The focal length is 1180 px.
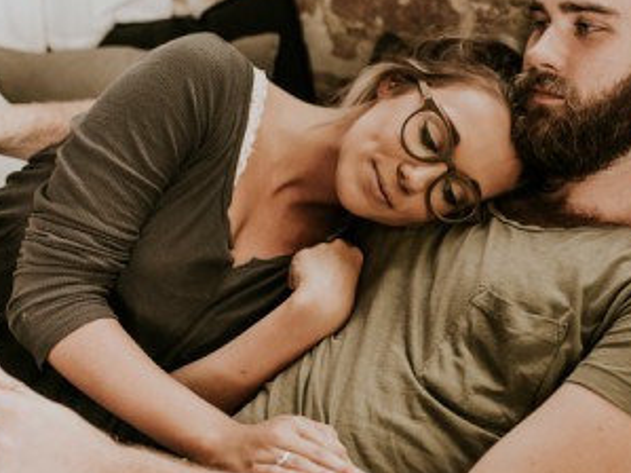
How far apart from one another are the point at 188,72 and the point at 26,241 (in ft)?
0.93

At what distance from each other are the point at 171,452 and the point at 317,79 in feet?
2.80

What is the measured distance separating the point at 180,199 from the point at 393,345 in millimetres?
329

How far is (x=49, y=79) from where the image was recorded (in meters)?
1.96

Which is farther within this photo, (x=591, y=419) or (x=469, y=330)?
(x=469, y=330)

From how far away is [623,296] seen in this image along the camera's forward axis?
1319 mm

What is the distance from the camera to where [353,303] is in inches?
60.0

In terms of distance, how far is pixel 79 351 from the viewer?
1.41 meters

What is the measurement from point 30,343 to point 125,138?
10.5 inches

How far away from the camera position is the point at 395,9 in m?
1.92

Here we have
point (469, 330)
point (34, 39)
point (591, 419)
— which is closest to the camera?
point (591, 419)

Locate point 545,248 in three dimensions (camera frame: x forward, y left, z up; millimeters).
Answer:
(1432, -281, -14)

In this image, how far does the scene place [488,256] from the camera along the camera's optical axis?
1.45 m

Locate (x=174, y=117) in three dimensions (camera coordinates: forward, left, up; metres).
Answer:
(1.46, 0.17, 0.15)

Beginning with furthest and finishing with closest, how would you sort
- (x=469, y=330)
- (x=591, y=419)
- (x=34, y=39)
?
(x=34, y=39) > (x=469, y=330) > (x=591, y=419)

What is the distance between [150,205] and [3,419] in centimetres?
38

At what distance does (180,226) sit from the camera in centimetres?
151

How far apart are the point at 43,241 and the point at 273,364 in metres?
0.31

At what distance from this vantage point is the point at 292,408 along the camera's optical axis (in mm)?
1460

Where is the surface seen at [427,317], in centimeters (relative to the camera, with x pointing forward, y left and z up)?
(145, -14, -10)

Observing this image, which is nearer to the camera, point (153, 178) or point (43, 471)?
point (43, 471)

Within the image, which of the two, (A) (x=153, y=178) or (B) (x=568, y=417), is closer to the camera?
(B) (x=568, y=417)

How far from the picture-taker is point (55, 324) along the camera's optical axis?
4.66ft
